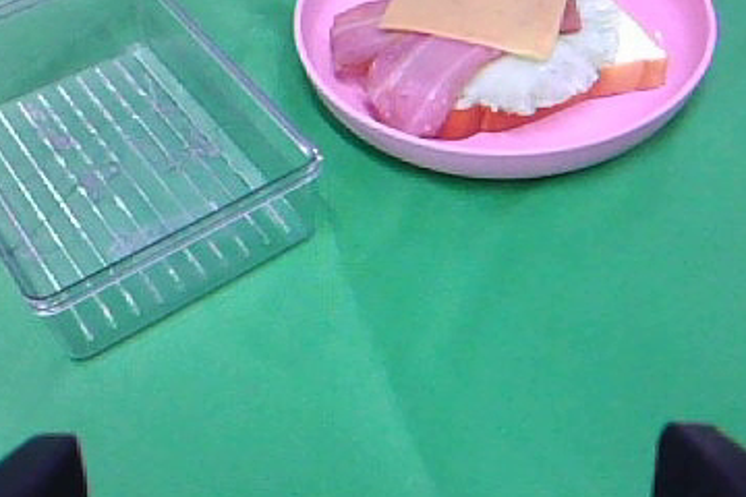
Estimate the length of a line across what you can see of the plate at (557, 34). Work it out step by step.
Real size ~ 20.8 cm
Edges: (295, 34), (715, 34)
Size in pixels = 715 - 295 = 420 px
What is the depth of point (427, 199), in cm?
47.8
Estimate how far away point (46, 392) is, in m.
0.419
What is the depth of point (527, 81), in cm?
48.9
